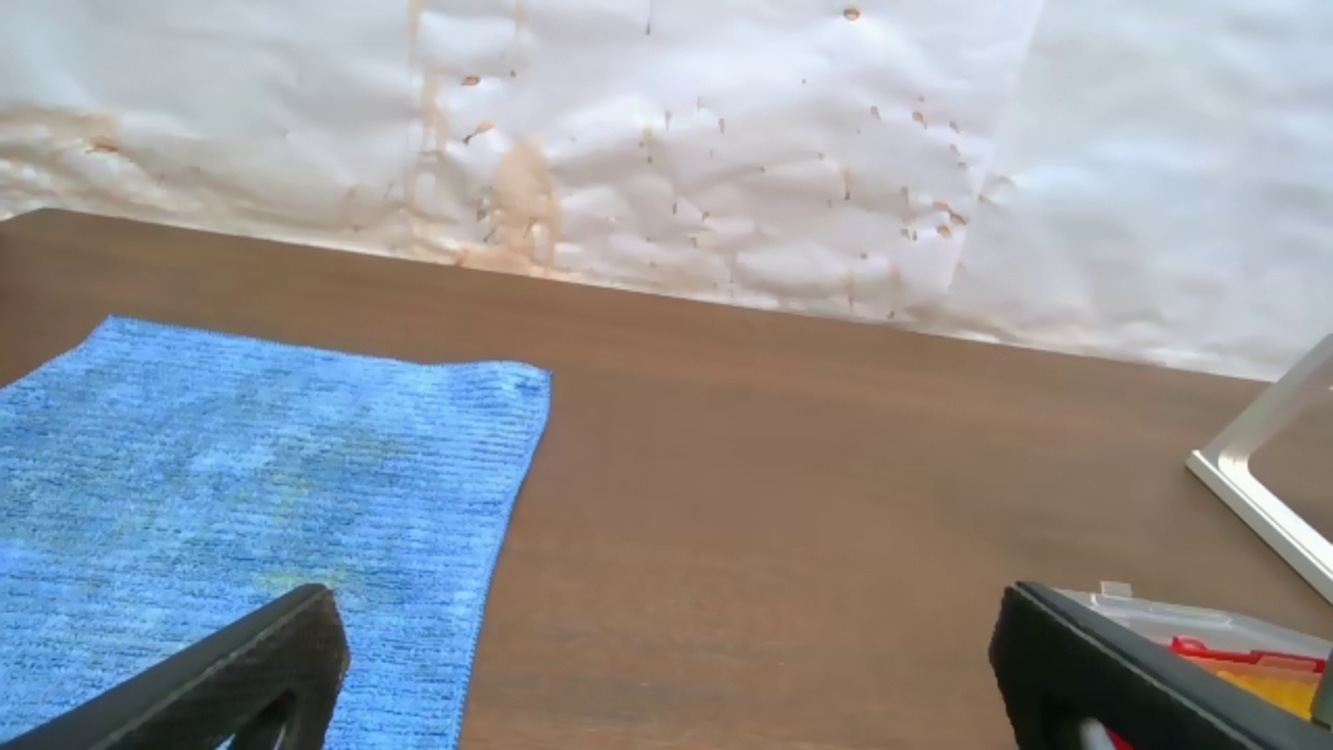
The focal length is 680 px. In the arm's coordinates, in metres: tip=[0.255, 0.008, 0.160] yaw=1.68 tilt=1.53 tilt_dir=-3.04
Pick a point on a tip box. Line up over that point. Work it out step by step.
Tip box: pixel (1209, 634)
Spot straight below the gripper: below the picture
Error right in the picture ≈ 0.295 m
Error up in the picture ≈ 0.182 m
Picture right, in the arm's axes = (cos(yaw), sin(yaw)) = (cos(1.68), sin(1.68)) = (-0.109, 0.994)
Picture up, in the arm's axes = (-sin(yaw), cos(yaw)) = (-0.994, -0.109)
Move = error right · picture right + error up · picture up = 0.295 · (-0.109, 0.994) + 0.182 · (-0.994, -0.109) = (-0.213, 0.273) m
Goal = tip + move = (0.255, 0.008) + (-0.213, 0.273) = (0.042, 0.281) m
Distance to move = √((-0.213)² + 0.273²) = 0.346 m
Lined up before the move (within 0.02 m)? 0.346 ≥ 0.02, so no
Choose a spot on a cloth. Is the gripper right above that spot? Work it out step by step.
Cloth: pixel (232, 530)
Spot straight below the gripper: below the picture
Error right in the picture ≈ -0.182 m
Error up in the picture ≈ 0.156 m
Picture right, in the arm's axes = (cos(yaw), sin(yaw)) = (cos(1.68), sin(1.68)) = (-0.109, 0.994)
Picture up, in the arm's axes = (-sin(yaw), cos(yaw)) = (-0.994, -0.109)
Move = error right · picture right + error up · picture up = -0.182 · (-0.109, 0.994) + 0.156 · (-0.994, -0.109) = (-0.135, -0.198) m
Goal = tip + move = (0.255, 0.008) + (-0.135, -0.198) = (0.120, -0.190) m
Distance to move = √((-0.135)² + (-0.198)²) = 0.240 m
Lined up (within 0.02 m)? 0.240 ≥ 0.02, so no
